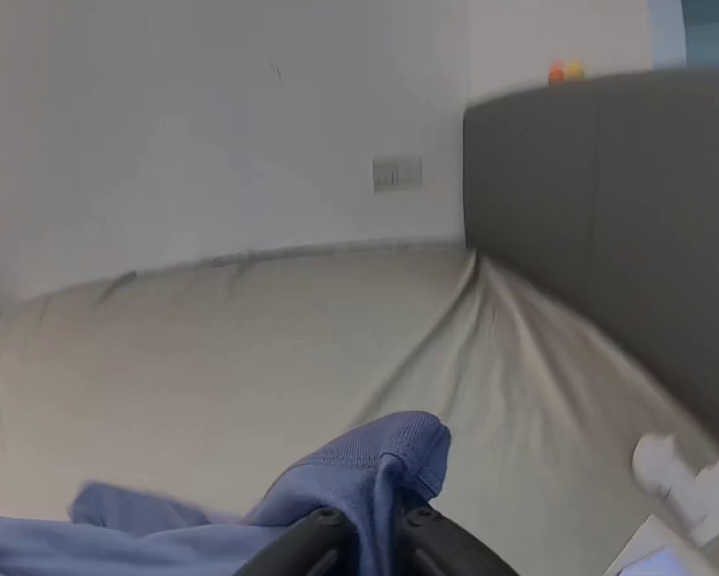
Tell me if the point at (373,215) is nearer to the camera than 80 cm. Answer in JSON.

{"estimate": false}

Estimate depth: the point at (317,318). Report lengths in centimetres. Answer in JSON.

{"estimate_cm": 79.3}

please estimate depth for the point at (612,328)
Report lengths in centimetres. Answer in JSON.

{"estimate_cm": 57.8}

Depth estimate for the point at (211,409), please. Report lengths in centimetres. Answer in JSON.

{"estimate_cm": 51.6}

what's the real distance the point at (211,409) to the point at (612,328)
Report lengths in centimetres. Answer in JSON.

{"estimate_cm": 71.8}

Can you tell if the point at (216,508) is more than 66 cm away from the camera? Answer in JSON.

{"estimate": false}

